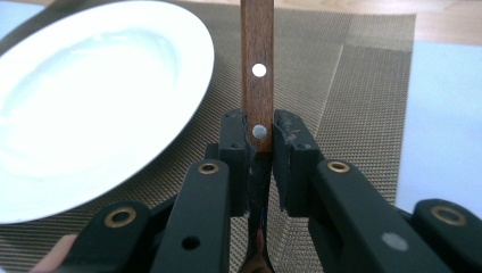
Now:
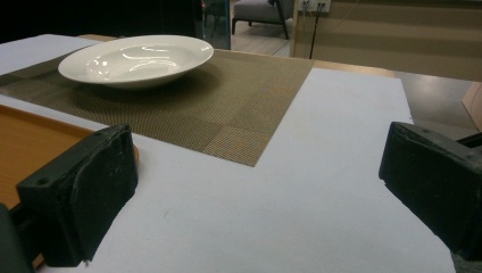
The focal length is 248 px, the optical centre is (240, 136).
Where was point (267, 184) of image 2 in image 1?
out of view
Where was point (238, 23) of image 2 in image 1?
out of view
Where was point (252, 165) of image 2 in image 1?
out of view
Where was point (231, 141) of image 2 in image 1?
out of view
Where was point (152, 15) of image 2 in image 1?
out of view
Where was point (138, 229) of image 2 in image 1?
out of view
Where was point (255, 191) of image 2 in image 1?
out of view
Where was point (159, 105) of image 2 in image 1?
hidden
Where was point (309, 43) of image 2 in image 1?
out of view
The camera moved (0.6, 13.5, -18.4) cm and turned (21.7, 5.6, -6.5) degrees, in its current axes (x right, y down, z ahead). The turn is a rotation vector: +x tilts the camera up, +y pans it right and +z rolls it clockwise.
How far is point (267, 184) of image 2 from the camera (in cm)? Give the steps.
Same point in image 1: out of view, so can't triangulate
Depth ≈ 19.6 cm
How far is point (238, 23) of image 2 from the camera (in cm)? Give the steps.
Same point in image 1: out of view, so can't triangulate
Depth ≈ 389.6 cm
